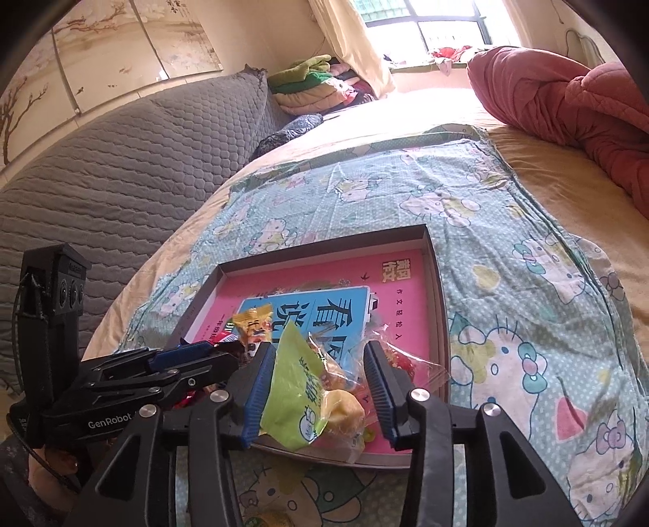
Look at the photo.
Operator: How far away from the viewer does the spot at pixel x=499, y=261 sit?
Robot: 20.8 centimetres
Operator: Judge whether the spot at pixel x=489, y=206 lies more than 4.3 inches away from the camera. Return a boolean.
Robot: true
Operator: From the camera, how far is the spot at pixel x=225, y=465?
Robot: 4.9 centimetres
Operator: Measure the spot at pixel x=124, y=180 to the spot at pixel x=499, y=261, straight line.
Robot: 94.2 centimetres
